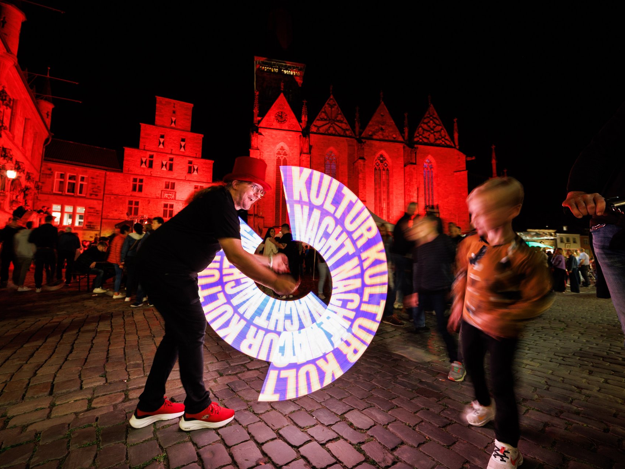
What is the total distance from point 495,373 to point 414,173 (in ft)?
92.8

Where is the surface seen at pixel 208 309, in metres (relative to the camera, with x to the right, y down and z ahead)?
(-0.89, 0.64, 2.40)

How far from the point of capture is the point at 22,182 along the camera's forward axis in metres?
16.0

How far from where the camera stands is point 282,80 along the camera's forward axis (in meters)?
33.8

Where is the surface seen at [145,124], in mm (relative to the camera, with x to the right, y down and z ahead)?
(-14150, -9269, 23528)

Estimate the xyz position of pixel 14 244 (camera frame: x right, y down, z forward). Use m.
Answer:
(-7.68, 0.24, 7.11)

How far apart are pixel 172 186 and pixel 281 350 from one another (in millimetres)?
25891

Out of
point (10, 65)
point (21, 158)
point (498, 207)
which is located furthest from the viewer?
point (21, 158)

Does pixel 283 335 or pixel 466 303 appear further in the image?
pixel 283 335

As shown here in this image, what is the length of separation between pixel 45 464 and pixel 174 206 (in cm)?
2548

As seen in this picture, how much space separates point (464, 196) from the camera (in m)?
28.6

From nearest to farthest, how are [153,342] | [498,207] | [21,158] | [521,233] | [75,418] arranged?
[498,207], [75,418], [153,342], [21,158], [521,233]

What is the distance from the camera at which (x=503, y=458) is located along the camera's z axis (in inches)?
66.5

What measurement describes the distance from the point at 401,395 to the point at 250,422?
4.61 feet

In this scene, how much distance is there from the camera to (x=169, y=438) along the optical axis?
1951 mm

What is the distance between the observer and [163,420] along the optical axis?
215 cm

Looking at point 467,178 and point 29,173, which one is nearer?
point 29,173

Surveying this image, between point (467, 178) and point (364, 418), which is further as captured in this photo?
point (467, 178)

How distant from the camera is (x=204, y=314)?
206 centimetres

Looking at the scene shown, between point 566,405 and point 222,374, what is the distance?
3280 millimetres

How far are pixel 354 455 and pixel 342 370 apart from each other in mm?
605

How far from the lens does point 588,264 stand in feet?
47.3

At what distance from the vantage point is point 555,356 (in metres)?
3.91
